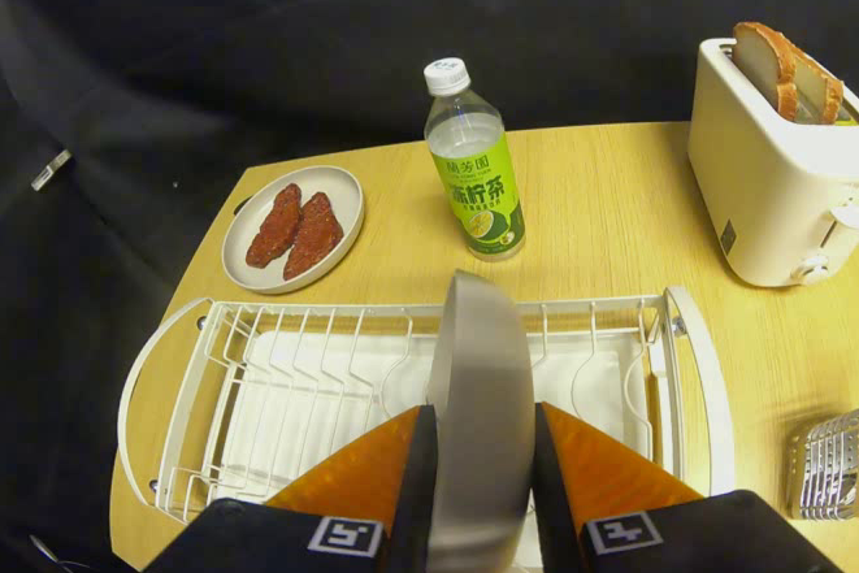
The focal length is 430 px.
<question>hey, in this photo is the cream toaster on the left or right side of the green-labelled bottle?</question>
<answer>right</answer>
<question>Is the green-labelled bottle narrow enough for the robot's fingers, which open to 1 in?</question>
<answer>nope</answer>
